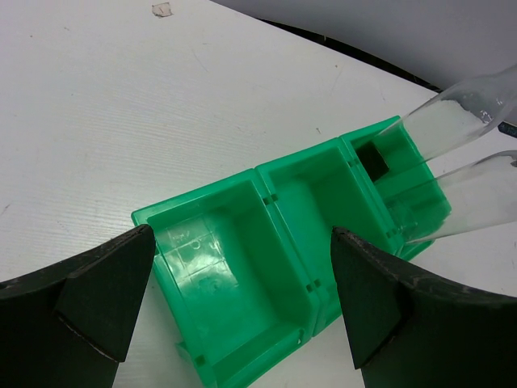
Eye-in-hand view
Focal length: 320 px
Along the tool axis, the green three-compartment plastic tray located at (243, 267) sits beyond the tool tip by eight centimetres.
